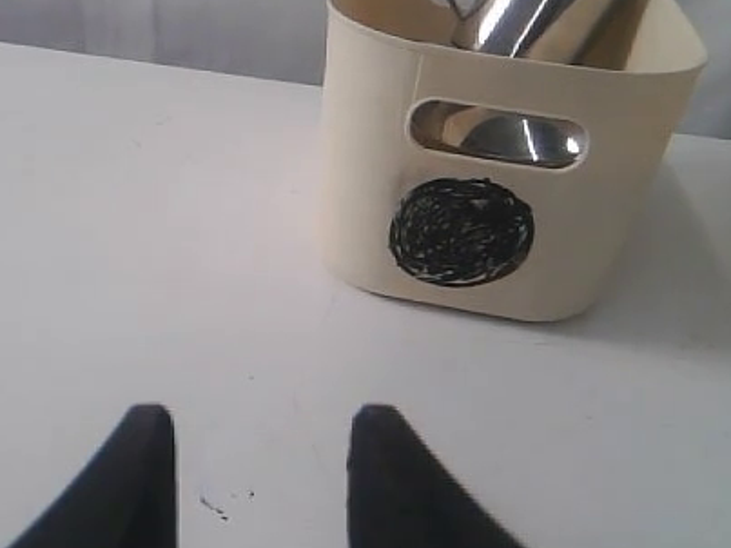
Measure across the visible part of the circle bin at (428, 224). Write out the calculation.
True span ≈ 15.7 cm
Edges: (323, 100), (664, 148)
Span in pixels = √((664 - 323)² + (148 - 100)²) = 344 px
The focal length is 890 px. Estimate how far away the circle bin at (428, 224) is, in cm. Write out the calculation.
Depth = focal length × true span / span in pixels = 890 × 15.7 / 344 = 40.6 cm
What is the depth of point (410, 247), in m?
0.443
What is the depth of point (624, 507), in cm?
36.1
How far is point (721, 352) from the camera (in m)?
0.460
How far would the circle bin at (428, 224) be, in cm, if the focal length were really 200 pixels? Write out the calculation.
Depth = focal length × true span / span in pixels = 200 × 15.7 / 344 = 9.1 cm
